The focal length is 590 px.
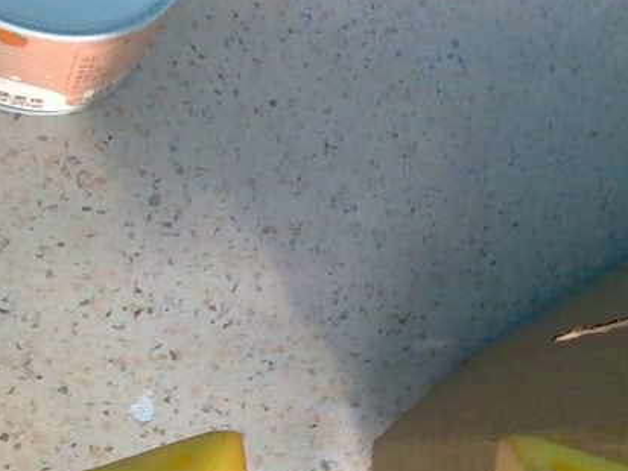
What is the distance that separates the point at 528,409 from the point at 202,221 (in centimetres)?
12.8

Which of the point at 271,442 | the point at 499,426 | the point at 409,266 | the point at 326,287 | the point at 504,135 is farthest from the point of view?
the point at 504,135

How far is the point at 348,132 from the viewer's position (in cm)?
25.4

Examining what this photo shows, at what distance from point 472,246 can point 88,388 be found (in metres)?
0.17

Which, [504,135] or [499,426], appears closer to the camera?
[499,426]

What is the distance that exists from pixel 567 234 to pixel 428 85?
113 mm

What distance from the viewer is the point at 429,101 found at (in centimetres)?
27.8

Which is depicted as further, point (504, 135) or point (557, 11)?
point (557, 11)

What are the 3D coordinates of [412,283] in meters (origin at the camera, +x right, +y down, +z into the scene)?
(0.043, 0.021, 0.257)

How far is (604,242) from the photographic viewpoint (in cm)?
32.4

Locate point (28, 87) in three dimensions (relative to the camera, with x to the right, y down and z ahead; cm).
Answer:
(-8.1, -4.2, 17.6)

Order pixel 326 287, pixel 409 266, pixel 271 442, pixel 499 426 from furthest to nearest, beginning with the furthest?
1. pixel 409 266
2. pixel 326 287
3. pixel 271 442
4. pixel 499 426

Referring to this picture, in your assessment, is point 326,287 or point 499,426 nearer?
point 499,426

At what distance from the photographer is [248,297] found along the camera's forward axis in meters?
0.22

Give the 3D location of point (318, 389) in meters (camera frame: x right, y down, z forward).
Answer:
(0.002, 0.060, 0.229)

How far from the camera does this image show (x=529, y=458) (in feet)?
0.25

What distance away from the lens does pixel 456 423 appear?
193 millimetres

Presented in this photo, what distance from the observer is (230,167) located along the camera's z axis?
0.744 ft

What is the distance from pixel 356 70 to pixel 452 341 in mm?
128

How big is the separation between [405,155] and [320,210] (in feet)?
0.17

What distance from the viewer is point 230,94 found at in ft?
0.76

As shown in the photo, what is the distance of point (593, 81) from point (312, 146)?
0.20 meters

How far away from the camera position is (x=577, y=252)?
0.31 metres
